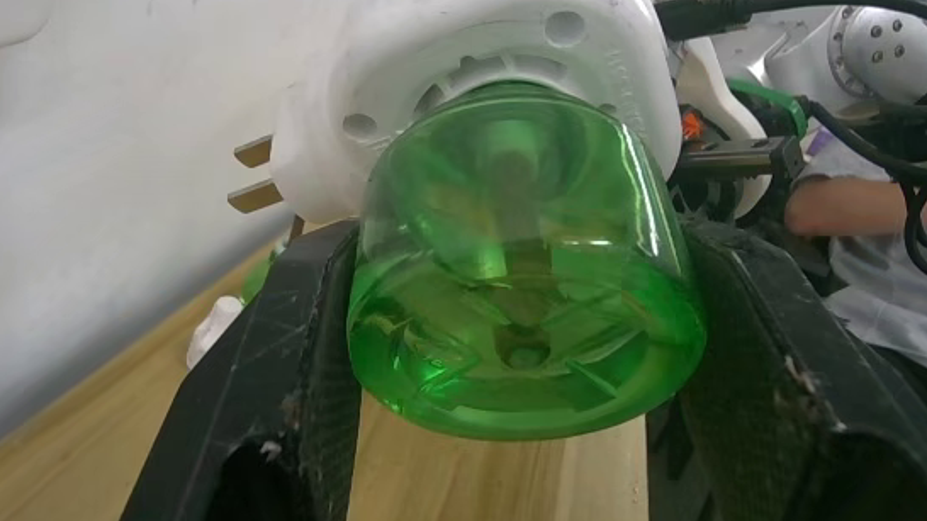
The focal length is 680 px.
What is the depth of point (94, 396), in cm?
29.7
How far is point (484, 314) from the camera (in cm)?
7.8
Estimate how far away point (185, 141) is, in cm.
35.4
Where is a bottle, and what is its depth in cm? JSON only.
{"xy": [516, 285], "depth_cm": 7.5}
